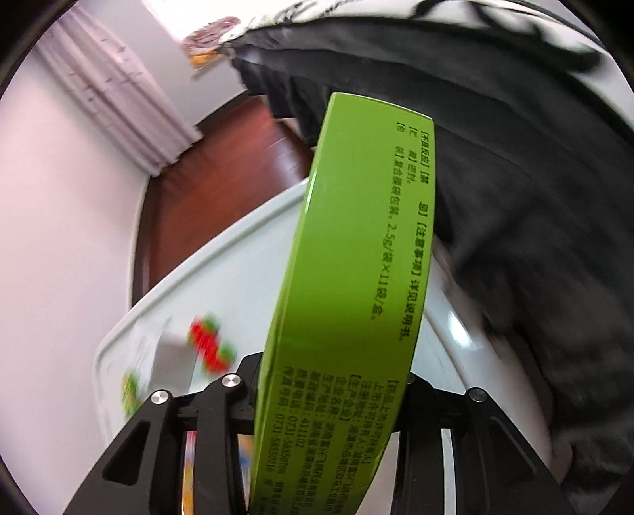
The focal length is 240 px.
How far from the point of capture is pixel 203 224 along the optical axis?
3.167ft

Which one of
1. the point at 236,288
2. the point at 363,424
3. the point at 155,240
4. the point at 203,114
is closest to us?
the point at 363,424

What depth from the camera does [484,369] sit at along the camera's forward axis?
145 millimetres

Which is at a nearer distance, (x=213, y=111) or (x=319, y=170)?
(x=319, y=170)

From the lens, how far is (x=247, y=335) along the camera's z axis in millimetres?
237

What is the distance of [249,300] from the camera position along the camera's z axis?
0.252 metres

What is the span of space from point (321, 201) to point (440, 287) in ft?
0.524

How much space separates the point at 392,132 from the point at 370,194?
0.024 metres

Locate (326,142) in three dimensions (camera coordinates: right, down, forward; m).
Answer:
(0.002, -0.038, 0.062)

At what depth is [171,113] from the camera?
3.688ft

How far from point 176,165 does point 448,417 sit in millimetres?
1893

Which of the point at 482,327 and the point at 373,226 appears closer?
the point at 373,226

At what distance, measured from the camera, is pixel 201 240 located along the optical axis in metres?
0.930

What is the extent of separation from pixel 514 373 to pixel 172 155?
1.963 meters

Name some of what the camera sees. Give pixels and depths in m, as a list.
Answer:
- green box [349,301]: 0.058 m

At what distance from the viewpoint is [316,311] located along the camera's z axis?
58 millimetres

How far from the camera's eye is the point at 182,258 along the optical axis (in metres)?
0.935

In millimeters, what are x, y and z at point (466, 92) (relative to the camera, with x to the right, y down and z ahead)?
(71, -88, 76)
